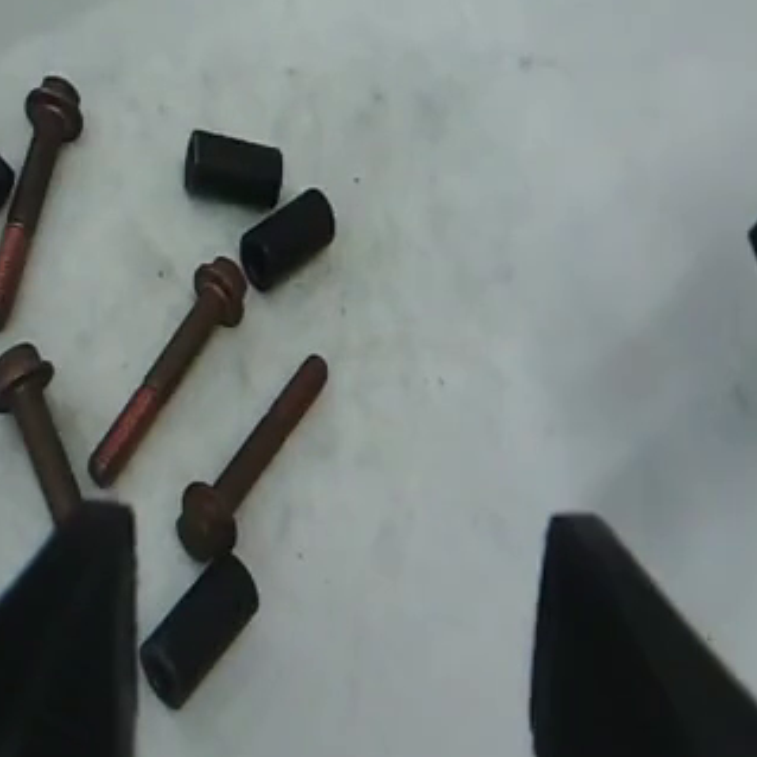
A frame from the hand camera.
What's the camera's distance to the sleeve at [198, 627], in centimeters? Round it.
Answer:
Estimated at 28cm.
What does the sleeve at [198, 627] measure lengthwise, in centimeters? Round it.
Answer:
3cm, roughly.
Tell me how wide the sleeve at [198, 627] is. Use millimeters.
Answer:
Probably around 16mm.
